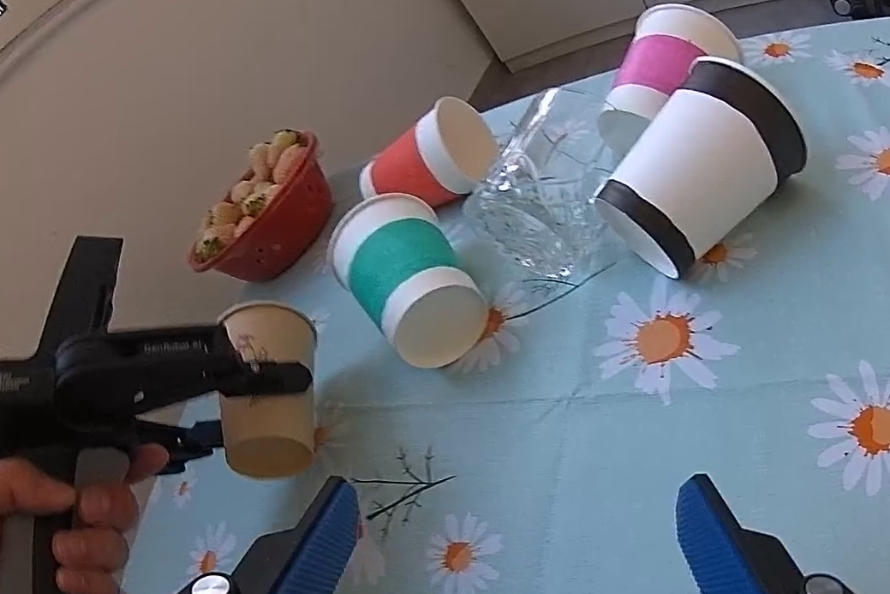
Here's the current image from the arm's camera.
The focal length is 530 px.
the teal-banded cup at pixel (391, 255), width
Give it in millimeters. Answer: 57
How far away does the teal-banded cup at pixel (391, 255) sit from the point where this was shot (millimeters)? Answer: 270
